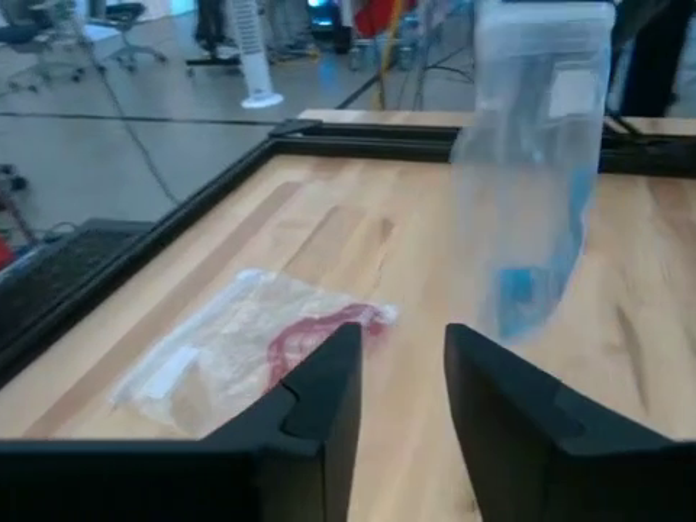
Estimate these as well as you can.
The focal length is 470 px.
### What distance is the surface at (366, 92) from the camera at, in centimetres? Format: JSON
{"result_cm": 358.2}

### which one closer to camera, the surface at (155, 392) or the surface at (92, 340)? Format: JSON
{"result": "surface at (155, 392)"}

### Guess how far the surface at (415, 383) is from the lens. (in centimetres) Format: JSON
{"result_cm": 31.0}

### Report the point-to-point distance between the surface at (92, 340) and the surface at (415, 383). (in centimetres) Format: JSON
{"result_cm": 26.4}

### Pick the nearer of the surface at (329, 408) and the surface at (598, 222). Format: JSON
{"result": "surface at (329, 408)"}

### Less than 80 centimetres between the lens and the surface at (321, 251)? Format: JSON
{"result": true}

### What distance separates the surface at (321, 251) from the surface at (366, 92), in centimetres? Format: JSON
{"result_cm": 338.4}

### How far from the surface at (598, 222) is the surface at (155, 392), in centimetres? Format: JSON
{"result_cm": 40.7}

